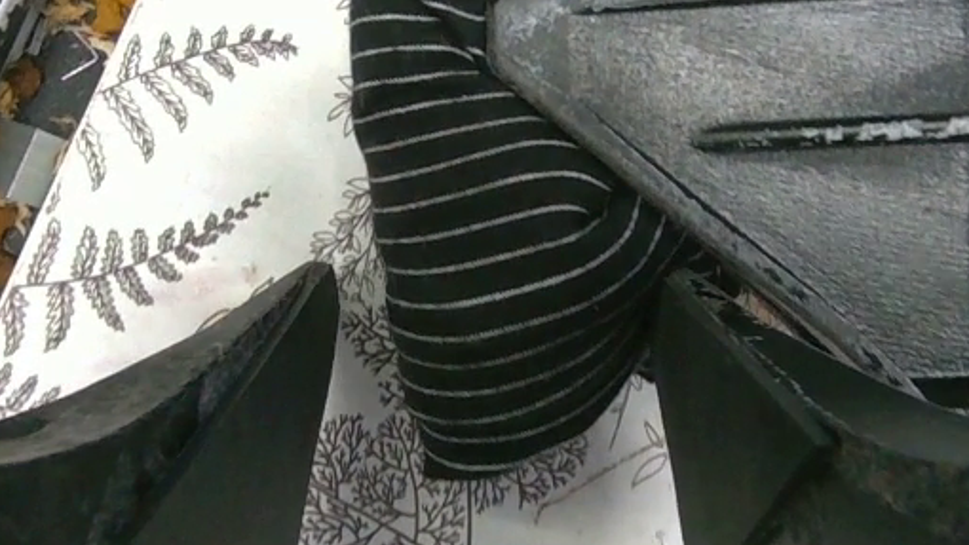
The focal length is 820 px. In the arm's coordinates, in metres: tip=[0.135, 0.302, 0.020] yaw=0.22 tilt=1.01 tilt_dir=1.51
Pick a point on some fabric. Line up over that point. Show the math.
Fabric: at (527, 251)
Spot straight below the gripper: (487, 281)
Gap right in the picture ≈ -0.004 m
Gap up in the picture ≈ 0.005 m
Picture right, in the arm's axes = (cos(yaw), sin(yaw)) = (cos(0.22), sin(0.22)) = (0.976, 0.218)
Picture up, in the arm's axes = (-sin(yaw), cos(yaw)) = (-0.218, 0.976)
Move = gap right × picture right + gap up × picture up = -0.004 × (0.976, 0.218) + 0.005 × (-0.218, 0.976) = (-0.005, 0.004) m
Target = tip + move = (0.135, 0.302) + (-0.005, 0.004) = (0.130, 0.306) m
Length of the move = √((-0.005)² + 0.004²) = 0.006 m
Lined up before moving (within 0.02 m)? 0.006 < 0.02, so yes
